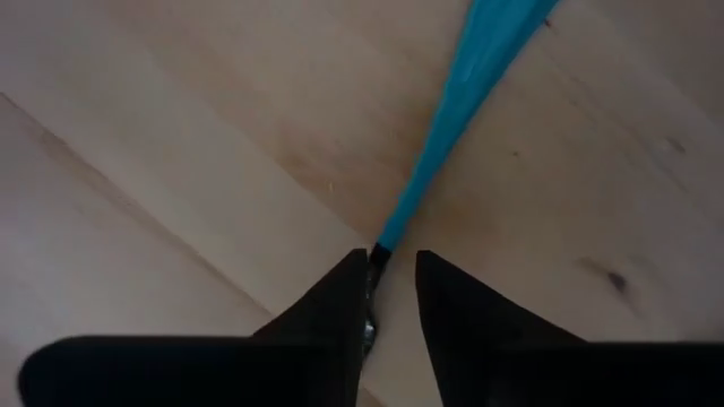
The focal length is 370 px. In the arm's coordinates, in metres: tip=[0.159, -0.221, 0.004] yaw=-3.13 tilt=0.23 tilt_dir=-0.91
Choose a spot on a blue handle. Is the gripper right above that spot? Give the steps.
Blue handle: at (503, 22)
Spot straight below the gripper: (401, 252)
Offset right in the picture ≈ 0.029 m
Offset up in the picture ≈ 0.073 m
Picture right, in the arm's axes = (cos(yaw), sin(yaw)) = (cos(-3.13), sin(-3.13)) = (-1.000, -0.012)
Picture up, in the arm's axes = (-sin(yaw), cos(yaw)) = (0.012, -1.000)
Move = offset right × picture right + offset up × picture up = 0.029 × (-1.000, -0.012) + 0.073 × (0.012, -1.000) = (-0.028, -0.073) m
Goal = tip + move = (0.159, -0.221) + (-0.028, -0.073) = (0.131, -0.294) m
Distance to move = √((-0.028)² + (-0.073)²) = 0.078 m
Lined up (within 0.02 m)? 0.078 ≥ 0.02, so no
